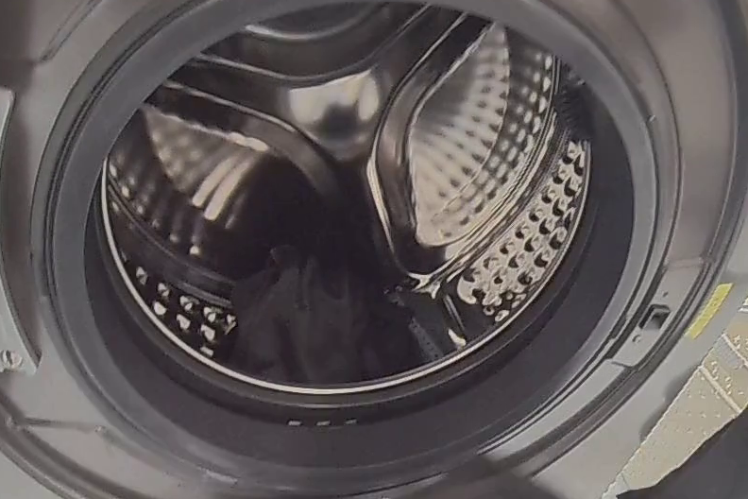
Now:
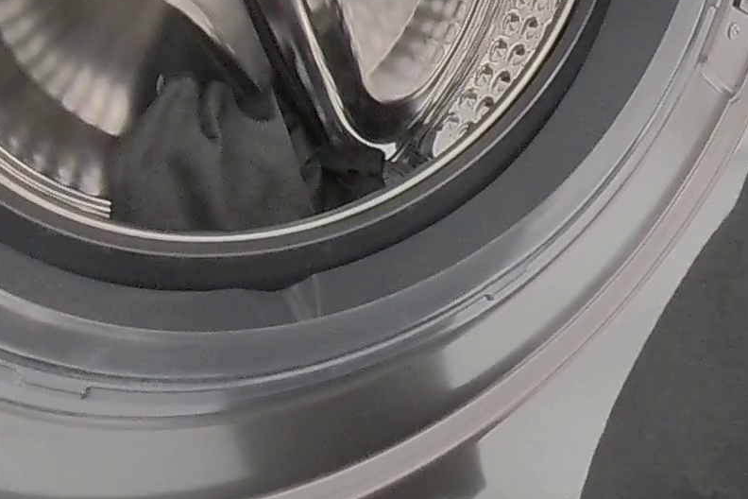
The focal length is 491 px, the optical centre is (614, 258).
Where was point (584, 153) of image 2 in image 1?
[512, 403]
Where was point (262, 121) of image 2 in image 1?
[335, 297]
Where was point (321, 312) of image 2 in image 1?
[348, 459]
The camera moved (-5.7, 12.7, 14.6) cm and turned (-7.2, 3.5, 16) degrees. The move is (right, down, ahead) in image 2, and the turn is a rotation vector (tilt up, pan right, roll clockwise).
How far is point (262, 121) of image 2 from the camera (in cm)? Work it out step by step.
Match in image 1: (335, 297)
Lens distortion: too large to triangulate
Depth ~ 22.9 cm
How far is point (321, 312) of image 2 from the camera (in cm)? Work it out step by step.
Match in image 1: (348, 459)
Lens distortion: too large to triangulate
Depth ~ 15.5 cm
